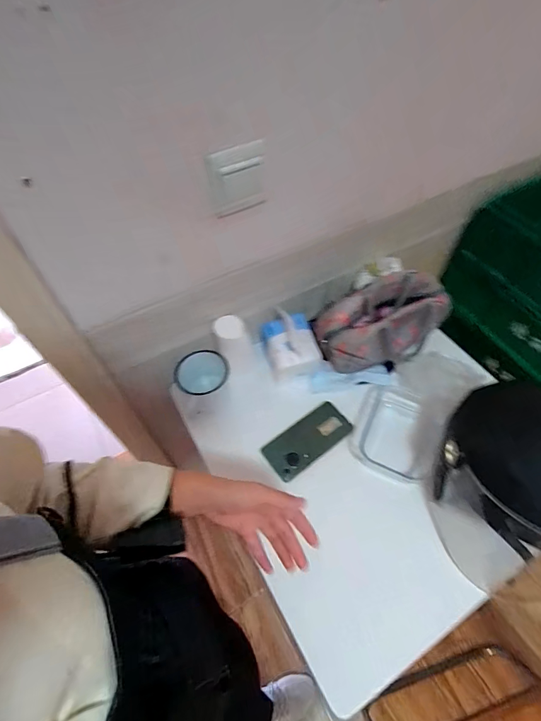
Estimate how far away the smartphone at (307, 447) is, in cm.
67.5
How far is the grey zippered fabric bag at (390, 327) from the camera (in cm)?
70.5
